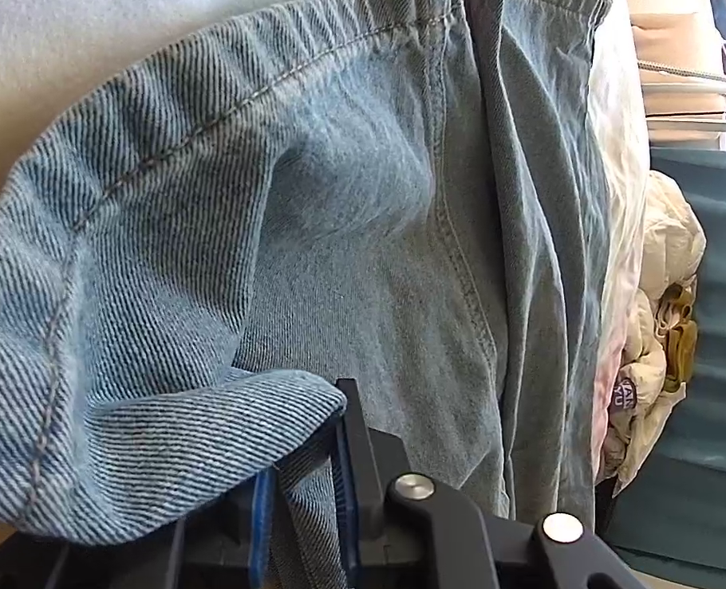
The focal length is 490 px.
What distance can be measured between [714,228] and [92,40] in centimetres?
163.3

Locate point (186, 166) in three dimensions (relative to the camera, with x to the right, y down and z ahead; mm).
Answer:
(-32, -23, 83)

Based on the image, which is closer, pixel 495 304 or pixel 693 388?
pixel 495 304

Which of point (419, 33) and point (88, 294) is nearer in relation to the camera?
point (88, 294)

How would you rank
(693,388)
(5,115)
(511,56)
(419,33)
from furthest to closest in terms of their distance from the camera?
(693,388) → (511,56) → (419,33) → (5,115)

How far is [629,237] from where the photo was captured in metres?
0.430

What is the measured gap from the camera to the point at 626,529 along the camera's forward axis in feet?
5.653

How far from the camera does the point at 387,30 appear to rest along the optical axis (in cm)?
13.1

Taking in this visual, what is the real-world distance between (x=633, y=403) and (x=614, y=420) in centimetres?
8.7

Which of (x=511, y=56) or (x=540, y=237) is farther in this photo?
(x=540, y=237)

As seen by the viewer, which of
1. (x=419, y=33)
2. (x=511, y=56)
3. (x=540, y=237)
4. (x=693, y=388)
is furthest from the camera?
(x=693, y=388)

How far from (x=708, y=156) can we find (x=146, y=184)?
5.172 ft

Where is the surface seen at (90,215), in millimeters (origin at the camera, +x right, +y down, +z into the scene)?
(-46, -13, 73)

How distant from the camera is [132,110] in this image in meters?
0.074

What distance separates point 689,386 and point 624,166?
144.9 cm

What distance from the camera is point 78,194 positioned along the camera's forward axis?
0.071 metres

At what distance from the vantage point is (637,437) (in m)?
1.134

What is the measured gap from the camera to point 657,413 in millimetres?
1156

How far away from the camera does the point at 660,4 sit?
1.101m

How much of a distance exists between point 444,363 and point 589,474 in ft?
1.418

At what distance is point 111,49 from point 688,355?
1.404 metres

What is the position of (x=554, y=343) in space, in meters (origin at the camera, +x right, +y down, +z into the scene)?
(0.111, 0.029, 0.267)

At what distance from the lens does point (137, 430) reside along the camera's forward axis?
70 mm
